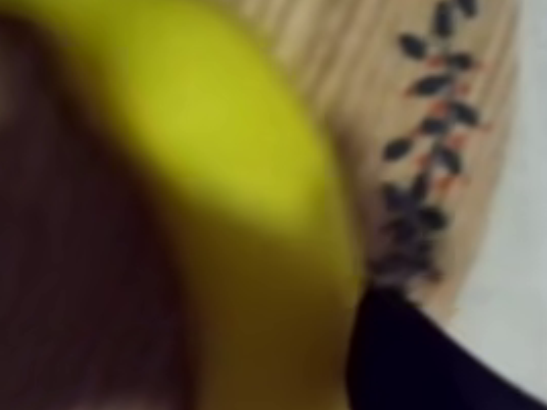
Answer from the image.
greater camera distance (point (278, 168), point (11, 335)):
point (11, 335)
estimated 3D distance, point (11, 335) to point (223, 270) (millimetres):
51
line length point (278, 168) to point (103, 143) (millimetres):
40
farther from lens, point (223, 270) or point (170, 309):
point (170, 309)
